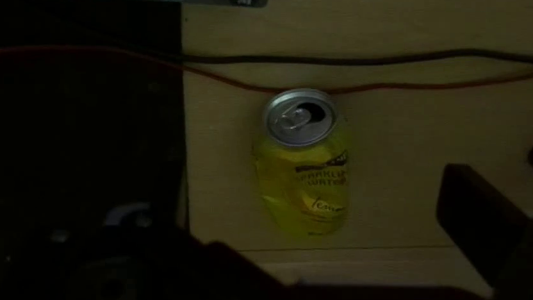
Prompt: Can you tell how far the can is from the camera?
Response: 349 millimetres

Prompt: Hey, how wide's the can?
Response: 72 millimetres

